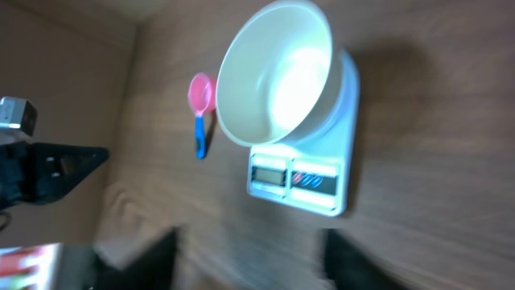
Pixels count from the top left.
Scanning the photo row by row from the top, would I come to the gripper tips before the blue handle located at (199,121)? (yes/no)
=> no
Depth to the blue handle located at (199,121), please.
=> 508 millimetres
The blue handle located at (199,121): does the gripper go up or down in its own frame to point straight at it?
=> down
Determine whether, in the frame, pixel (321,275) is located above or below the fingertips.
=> below
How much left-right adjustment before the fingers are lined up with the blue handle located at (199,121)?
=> 111 millimetres left
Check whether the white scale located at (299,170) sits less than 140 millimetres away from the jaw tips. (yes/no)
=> no
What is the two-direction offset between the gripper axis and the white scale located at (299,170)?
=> 56 millimetres right, 99 millimetres down
